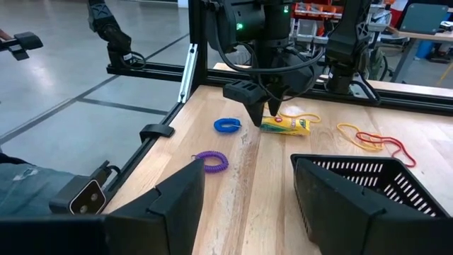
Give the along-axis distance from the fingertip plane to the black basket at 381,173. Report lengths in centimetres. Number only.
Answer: 18.3
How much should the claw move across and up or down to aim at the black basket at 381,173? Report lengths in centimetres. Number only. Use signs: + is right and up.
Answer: (+20.5, -11.7)
